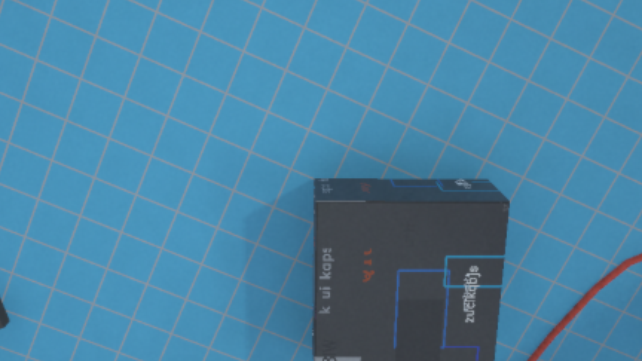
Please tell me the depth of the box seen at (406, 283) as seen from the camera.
About 28.7 cm
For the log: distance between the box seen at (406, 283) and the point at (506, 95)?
About 9.4 cm
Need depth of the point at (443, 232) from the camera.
About 28.2 cm
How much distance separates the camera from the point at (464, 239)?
About 28.3 cm
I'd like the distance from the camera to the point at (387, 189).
About 29.4 cm
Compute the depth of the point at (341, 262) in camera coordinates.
About 28.4 cm
